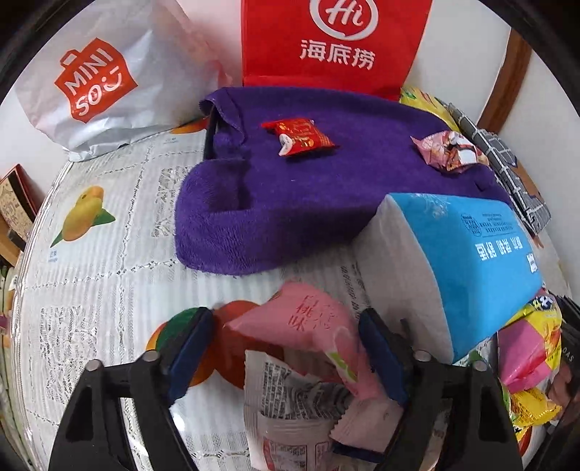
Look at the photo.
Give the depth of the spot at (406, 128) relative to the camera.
10.1in.
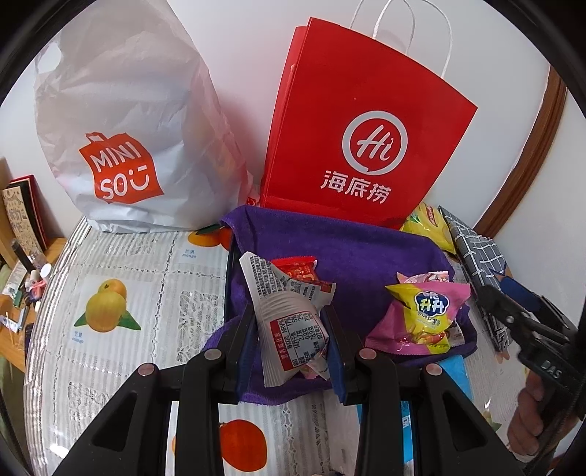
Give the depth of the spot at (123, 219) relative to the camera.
8.6in.
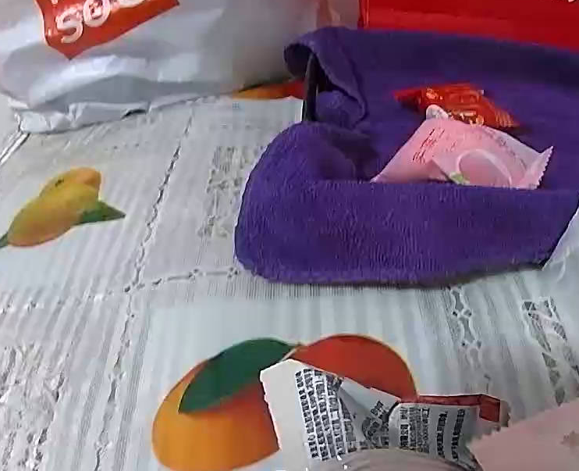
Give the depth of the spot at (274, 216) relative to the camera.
6.6in.
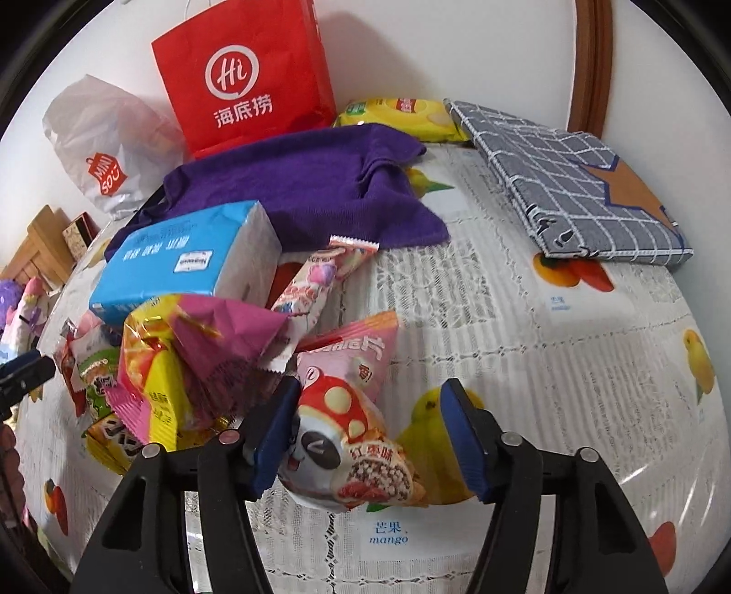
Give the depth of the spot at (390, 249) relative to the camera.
8.3in.
